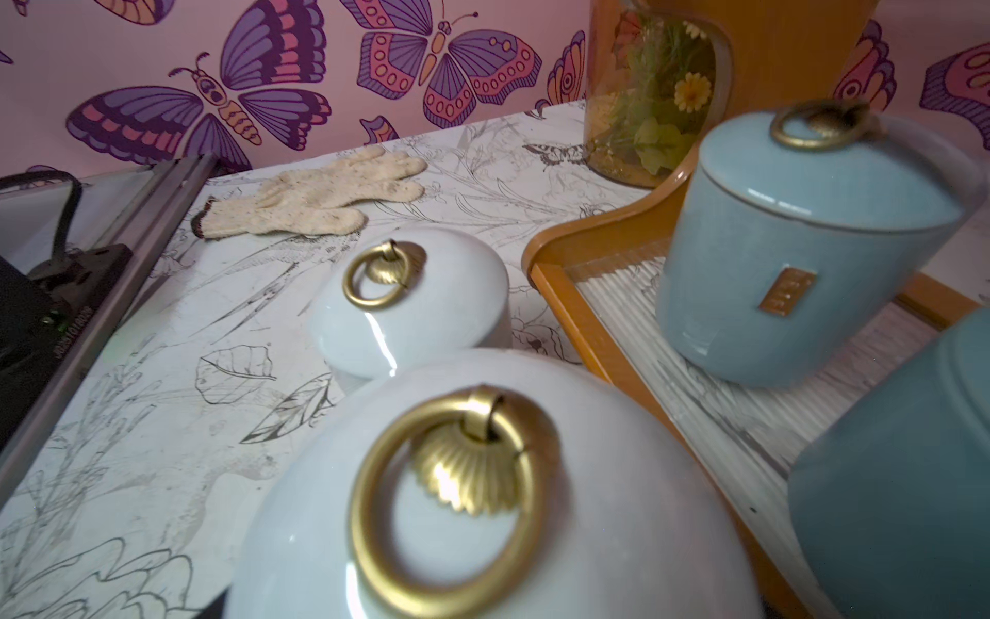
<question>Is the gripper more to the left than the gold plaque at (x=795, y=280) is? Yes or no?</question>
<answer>Yes</answer>
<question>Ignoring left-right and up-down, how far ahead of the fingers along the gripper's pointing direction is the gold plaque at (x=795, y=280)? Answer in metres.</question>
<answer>0.049</answer>
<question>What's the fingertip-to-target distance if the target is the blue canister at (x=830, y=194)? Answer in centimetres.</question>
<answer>13.5</answer>
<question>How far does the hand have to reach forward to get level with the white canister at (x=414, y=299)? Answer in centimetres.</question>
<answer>3.9</answer>
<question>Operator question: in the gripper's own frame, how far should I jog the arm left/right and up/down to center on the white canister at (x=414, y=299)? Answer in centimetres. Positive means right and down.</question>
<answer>-2.4, -3.9</answer>
